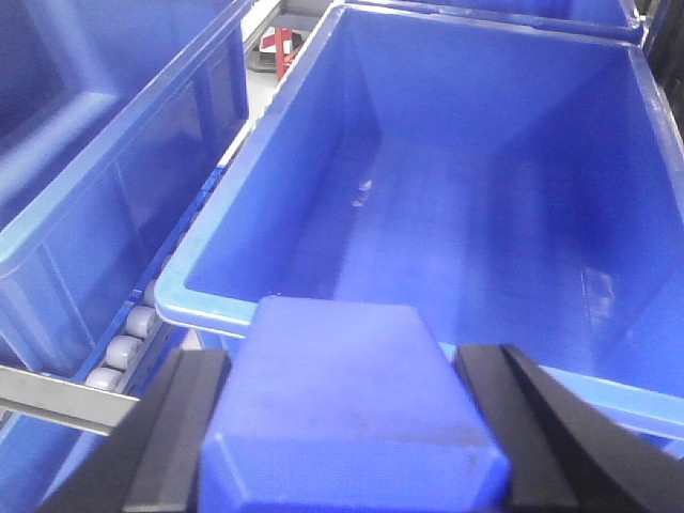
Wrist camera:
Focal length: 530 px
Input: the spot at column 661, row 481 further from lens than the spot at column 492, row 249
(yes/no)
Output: No.
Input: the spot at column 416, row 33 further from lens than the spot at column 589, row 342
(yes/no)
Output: Yes.
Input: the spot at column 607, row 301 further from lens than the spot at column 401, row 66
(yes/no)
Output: No.
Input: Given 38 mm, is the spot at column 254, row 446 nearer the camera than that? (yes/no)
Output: No.
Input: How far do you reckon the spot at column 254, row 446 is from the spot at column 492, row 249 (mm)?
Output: 544 mm.
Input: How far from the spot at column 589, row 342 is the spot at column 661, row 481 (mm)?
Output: 475 mm.
